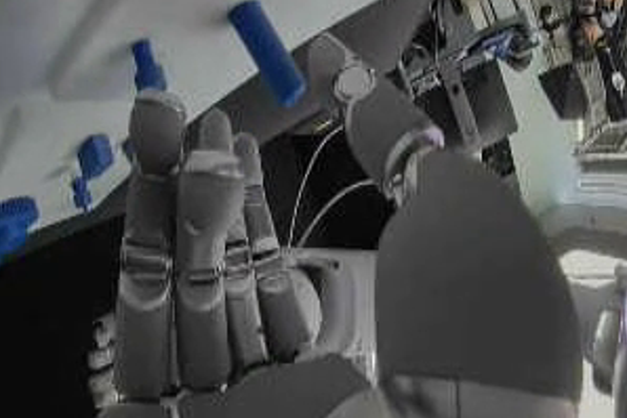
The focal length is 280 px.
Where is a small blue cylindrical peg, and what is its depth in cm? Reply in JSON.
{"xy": [276, 68], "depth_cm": 12.0}
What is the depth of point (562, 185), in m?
2.70
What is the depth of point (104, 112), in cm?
13.1
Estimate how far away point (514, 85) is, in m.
2.68
